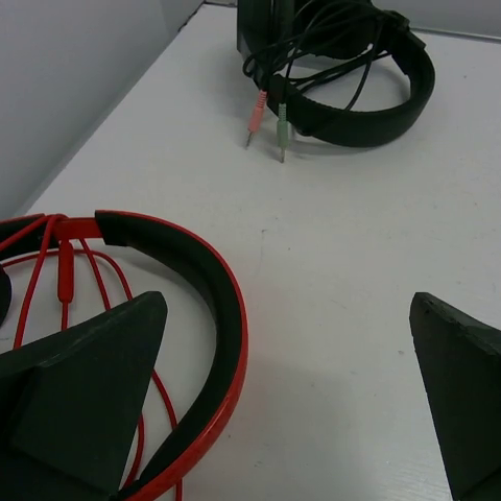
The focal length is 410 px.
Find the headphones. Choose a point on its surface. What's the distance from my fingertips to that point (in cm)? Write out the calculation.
Where the fingertips would meet: pixel (285, 301), depth ≈ 14.9 cm
Headphones: pixel (281, 31), depth ≈ 31.6 cm
Ahead = object depth - fingertip depth = 31.6 - 14.9 = 16.7 cm
Right of the fingertips ≈ -1.0 cm
Down from the fingertips ≈ -19.2 cm
Straight-line distance = √(ahead² + right² + down²) = √(16.7² + (-1.0)² + (-19.2)²) = 25.5 cm
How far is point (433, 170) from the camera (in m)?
0.324
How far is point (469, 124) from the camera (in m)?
0.357
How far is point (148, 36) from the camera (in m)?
0.557
